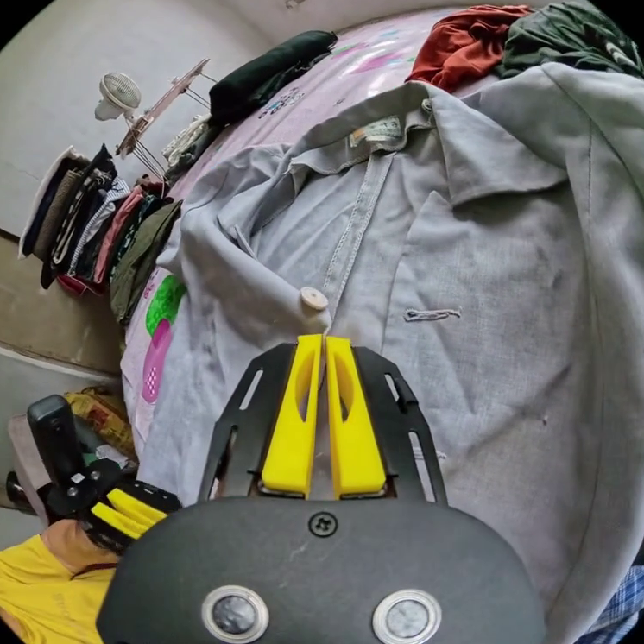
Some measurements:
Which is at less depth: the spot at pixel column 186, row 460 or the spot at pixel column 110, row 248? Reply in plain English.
Between the spot at pixel column 110, row 248 and the spot at pixel column 186, row 460, the nearer to the camera turns out to be the spot at pixel column 186, row 460.
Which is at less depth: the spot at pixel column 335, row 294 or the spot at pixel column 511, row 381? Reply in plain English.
Between the spot at pixel column 511, row 381 and the spot at pixel column 335, row 294, the nearer to the camera turns out to be the spot at pixel column 511, row 381.
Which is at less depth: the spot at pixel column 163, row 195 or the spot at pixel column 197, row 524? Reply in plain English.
Between the spot at pixel column 197, row 524 and the spot at pixel column 163, row 195, the nearer to the camera turns out to be the spot at pixel column 197, row 524.
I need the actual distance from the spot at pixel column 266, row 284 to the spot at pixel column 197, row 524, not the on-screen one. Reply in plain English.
A straight line from the spot at pixel column 266, row 284 to the spot at pixel column 197, row 524 would be 6.4 in long.
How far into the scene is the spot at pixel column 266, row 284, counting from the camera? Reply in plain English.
The distance from the camera to the spot at pixel column 266, row 284 comes out to 7.1 in.
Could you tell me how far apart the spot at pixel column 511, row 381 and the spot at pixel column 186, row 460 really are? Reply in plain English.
The estimated distance from the spot at pixel column 186, row 460 to the spot at pixel column 511, row 381 is 11.1 in.
